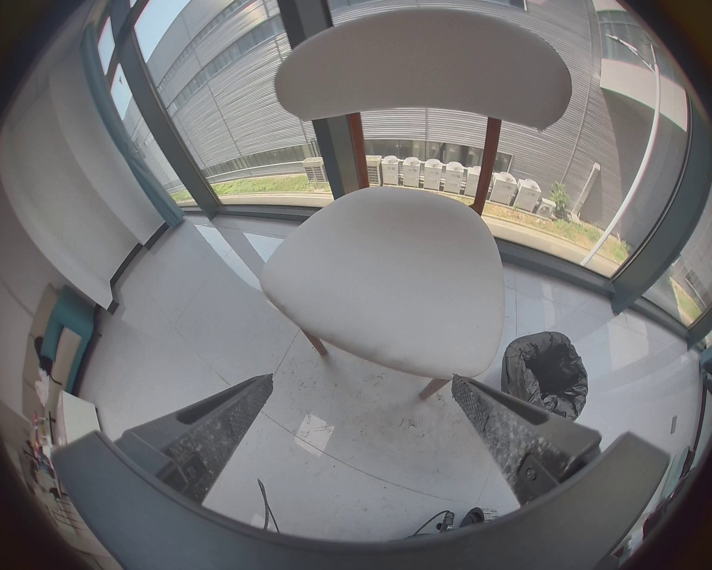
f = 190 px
Query: Which of the two, the spot at pixel (x=346, y=418) or the spot at pixel (x=235, y=231), is further from the camera?
Result: The spot at pixel (x=235, y=231)
Query: Which of the two, the spot at pixel (x=304, y=130) or the spot at pixel (x=272, y=423), is further from the camera?
Result: The spot at pixel (x=304, y=130)
Query: Which of the two, the spot at pixel (x=525, y=210) or the spot at pixel (x=401, y=431), is further from the camera?
Result: The spot at pixel (x=525, y=210)
